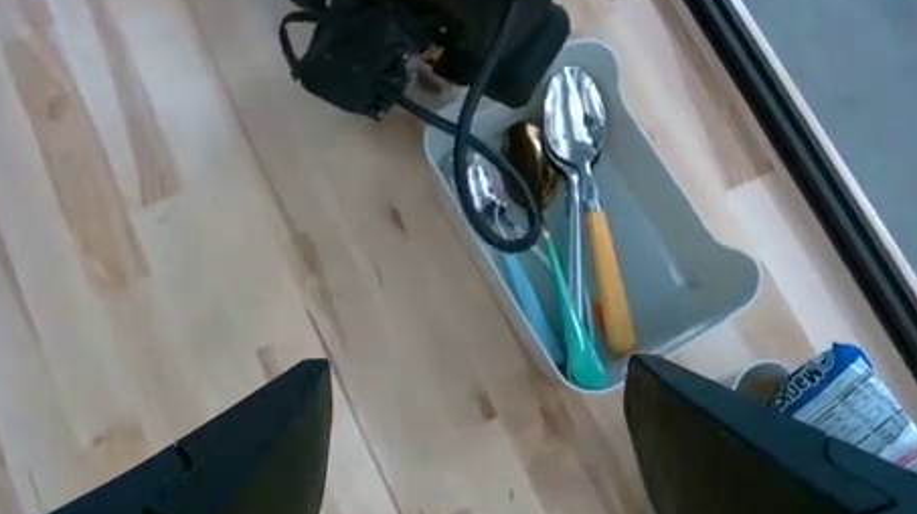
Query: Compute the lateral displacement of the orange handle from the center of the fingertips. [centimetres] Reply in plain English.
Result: Taken left-right from the claw, the orange handle is located 11.5 cm to the right.
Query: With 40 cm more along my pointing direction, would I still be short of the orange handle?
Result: no
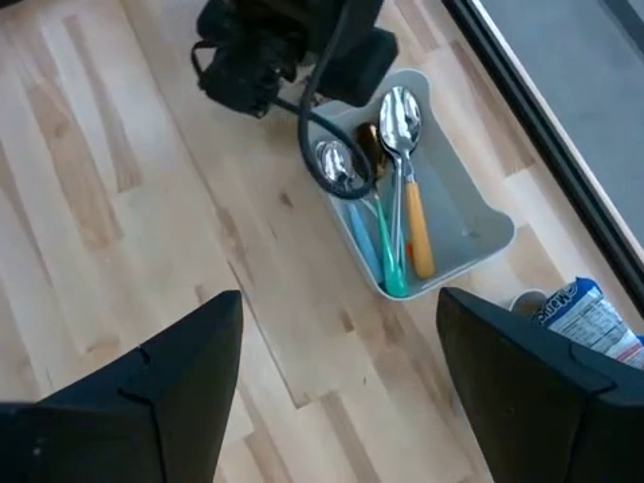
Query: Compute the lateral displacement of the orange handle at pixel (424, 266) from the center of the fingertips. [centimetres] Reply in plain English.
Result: Taken left-right from the claw, the orange handle at pixel (424, 266) is located 10.6 cm to the right.
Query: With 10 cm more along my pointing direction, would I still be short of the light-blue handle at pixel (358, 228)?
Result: yes
